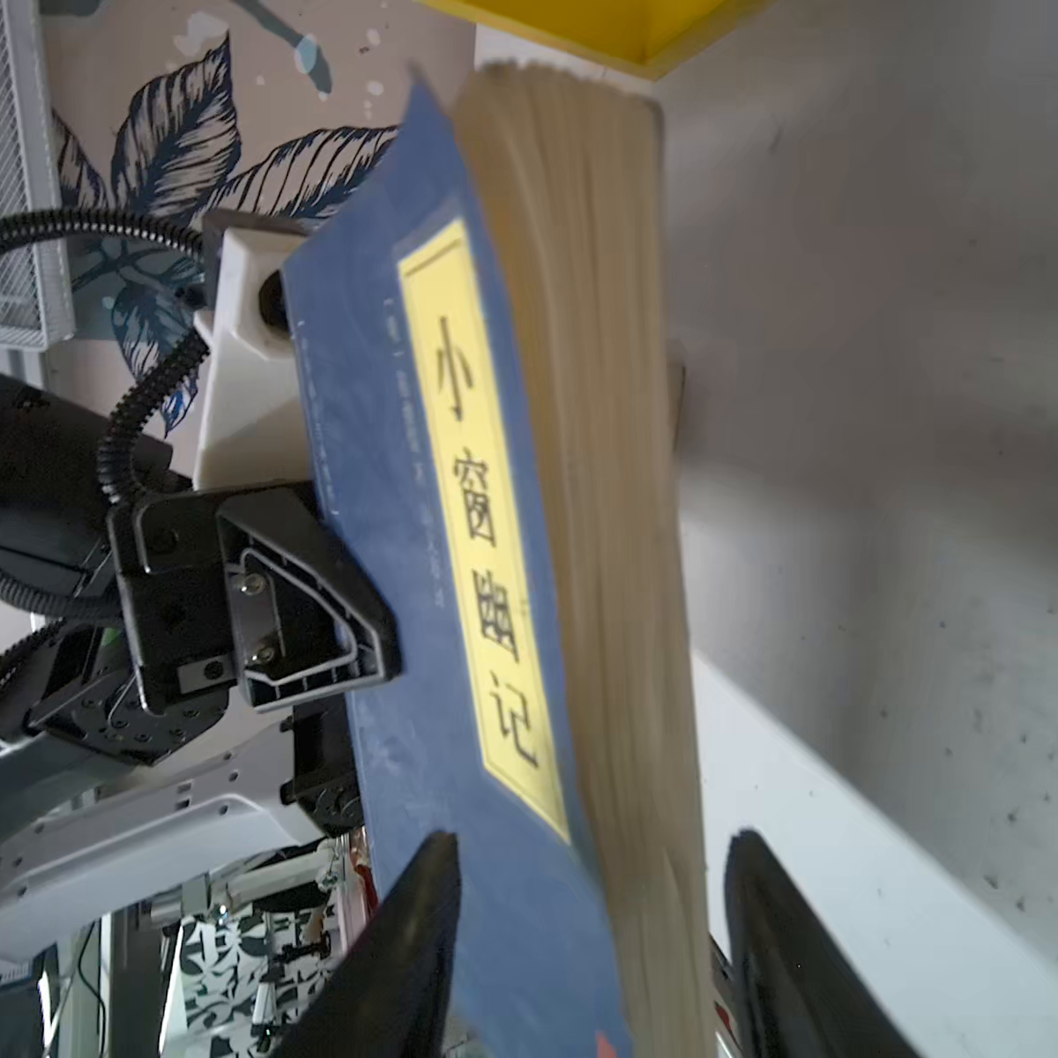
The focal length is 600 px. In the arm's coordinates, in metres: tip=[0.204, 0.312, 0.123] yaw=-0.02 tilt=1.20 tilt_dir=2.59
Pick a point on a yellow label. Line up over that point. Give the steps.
Yellow label: at (439, 277)
Spot straight below the gripper: (640, 846)
Gap right in the picture: about -0.007 m
Gap up in the picture: about 0.087 m
Picture right, in the arm's axes = (cos(yaw), sin(yaw)) = (cos(-0.02), sin(-0.02)) = (1.000, -0.020)
Picture up, in the arm's axes = (-sin(yaw), cos(yaw)) = (0.020, 1.000)
Move = gap right * picture right + gap up * picture up = -0.007 * (1.000, -0.020) + 0.087 * (0.020, 1.000) = (-0.005, 0.087) m
New position = tip + move = (0.204, 0.312) + (-0.005, 0.087) = (0.199, 0.399) m
Length of the move = sqrt((-0.005)^2 + 0.087^2) = 0.087 m
Lined up already (within 0.02 m)? 0.087 >= 0.02, so no
